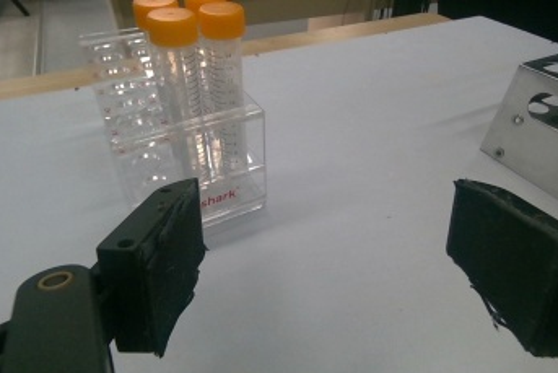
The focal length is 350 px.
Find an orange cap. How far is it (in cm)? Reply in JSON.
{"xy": [223, 17], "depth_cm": 15.6}
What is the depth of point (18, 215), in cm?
22.6
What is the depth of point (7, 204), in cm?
23.3
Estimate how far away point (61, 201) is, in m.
0.237
